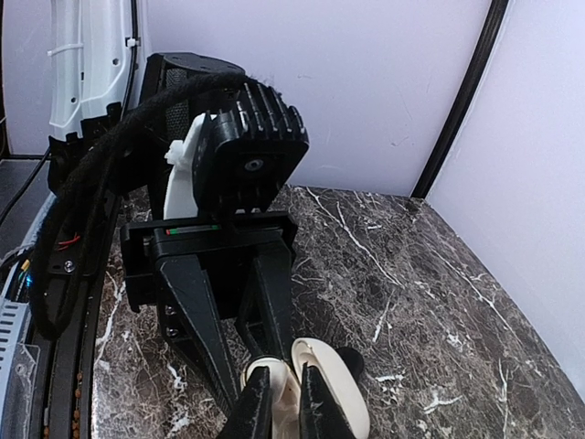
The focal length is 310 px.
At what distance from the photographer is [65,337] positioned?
0.823ft

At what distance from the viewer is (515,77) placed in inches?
20.58

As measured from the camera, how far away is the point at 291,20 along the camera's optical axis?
1.588ft

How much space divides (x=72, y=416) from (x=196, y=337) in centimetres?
20.7

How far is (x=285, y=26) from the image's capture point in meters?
0.488

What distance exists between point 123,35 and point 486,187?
0.736 metres

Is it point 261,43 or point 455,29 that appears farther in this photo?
point 455,29

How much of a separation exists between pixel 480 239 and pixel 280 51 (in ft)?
1.951

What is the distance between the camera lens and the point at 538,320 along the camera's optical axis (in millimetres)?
465

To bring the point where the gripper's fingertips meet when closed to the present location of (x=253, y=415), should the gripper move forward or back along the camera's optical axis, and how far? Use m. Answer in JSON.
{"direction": "back", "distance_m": 0.029}

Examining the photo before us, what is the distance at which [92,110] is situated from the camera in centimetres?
21.3

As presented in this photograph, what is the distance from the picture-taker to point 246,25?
0.470 m

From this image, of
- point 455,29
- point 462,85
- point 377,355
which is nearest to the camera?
point 377,355

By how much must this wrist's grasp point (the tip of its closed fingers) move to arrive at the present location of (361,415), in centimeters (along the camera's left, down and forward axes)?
(-2.8, 1.9, 0.3)

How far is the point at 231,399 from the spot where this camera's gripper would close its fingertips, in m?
0.036

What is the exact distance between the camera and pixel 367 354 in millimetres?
344

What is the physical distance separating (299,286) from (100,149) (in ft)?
1.160

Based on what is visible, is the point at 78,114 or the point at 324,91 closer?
the point at 78,114

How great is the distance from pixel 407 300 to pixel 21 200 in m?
0.623

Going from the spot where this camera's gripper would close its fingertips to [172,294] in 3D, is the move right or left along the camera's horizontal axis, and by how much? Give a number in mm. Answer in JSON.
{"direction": "left", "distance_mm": 50}

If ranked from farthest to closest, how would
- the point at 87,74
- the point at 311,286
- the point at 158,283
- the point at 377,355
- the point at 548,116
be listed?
1. the point at 548,116
2. the point at 311,286
3. the point at 377,355
4. the point at 87,74
5. the point at 158,283

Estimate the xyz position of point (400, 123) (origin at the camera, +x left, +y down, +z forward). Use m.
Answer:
(-0.277, -0.230, 0.683)

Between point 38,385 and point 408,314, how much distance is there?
0.461 m

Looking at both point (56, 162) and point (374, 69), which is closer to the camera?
point (56, 162)

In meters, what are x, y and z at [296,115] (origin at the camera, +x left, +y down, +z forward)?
(-0.004, -0.036, 0.103)

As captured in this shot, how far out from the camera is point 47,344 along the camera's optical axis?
0.235 m

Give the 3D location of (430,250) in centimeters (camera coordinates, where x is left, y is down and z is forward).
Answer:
(-28.9, 5.9, 57.4)
